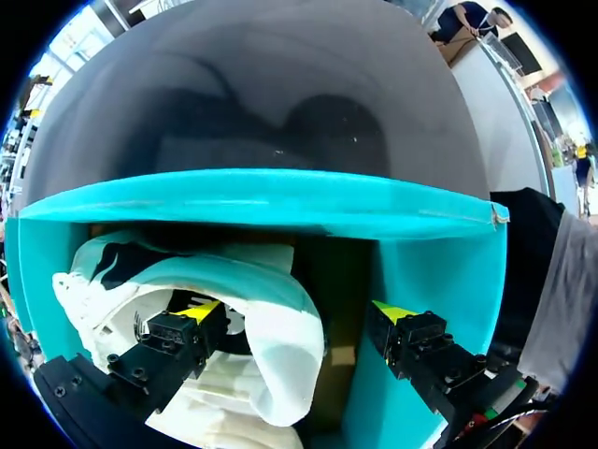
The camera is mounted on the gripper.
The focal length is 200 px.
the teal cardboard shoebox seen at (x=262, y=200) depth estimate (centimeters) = 4.3
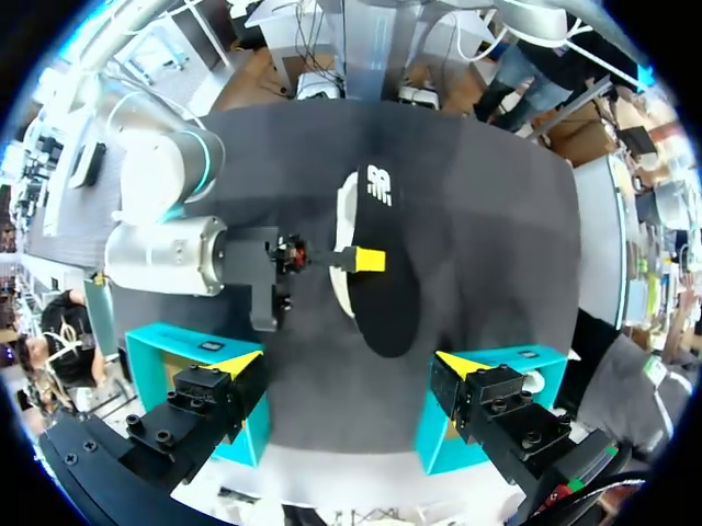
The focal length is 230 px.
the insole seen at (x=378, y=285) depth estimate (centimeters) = 26.5
